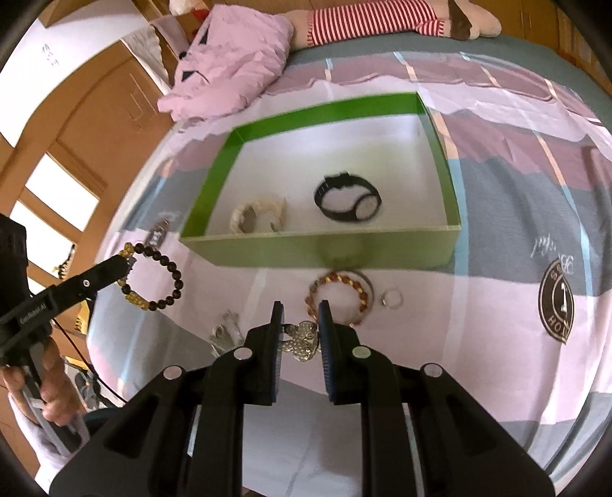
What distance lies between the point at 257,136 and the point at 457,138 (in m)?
0.296

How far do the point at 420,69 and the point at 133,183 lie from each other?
819mm

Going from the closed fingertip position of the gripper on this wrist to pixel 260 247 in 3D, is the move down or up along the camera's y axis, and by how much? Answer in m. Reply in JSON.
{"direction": "up", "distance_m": 0.038}

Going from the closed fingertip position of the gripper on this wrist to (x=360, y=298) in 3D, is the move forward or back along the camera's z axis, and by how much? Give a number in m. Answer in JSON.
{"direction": "forward", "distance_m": 0.081}

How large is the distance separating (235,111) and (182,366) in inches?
22.63

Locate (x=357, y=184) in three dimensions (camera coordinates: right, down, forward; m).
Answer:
(0.065, -0.075, 0.265)

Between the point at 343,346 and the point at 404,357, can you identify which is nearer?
the point at 343,346

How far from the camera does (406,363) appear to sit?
0.169m

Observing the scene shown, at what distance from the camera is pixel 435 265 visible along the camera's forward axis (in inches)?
7.56

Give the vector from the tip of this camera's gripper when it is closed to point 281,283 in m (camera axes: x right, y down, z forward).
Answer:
(-0.024, 0.001, 0.120)

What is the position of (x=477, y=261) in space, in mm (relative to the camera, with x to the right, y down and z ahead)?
(168, 12, 180)

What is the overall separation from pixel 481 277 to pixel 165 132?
890 millimetres

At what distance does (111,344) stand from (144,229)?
255 millimetres

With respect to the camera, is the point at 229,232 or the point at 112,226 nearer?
the point at 229,232

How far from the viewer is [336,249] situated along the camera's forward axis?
19.4cm

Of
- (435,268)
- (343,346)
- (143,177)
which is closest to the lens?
(343,346)

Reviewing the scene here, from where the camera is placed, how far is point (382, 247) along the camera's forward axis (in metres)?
0.177

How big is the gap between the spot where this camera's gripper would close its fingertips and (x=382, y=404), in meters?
0.078

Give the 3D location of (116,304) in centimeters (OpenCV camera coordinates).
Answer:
(-37.4, 11.3, 35.5)

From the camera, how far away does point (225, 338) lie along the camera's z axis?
0.792 feet

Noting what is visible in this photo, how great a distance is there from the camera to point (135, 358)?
276mm

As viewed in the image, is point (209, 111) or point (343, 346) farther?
point (209, 111)

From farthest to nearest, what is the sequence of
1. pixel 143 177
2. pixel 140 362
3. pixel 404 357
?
pixel 143 177 → pixel 140 362 → pixel 404 357

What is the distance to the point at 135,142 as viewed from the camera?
53.5 cm

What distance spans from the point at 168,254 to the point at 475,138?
0.502 meters

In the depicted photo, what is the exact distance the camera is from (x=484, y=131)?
226 mm

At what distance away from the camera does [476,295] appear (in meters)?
0.168
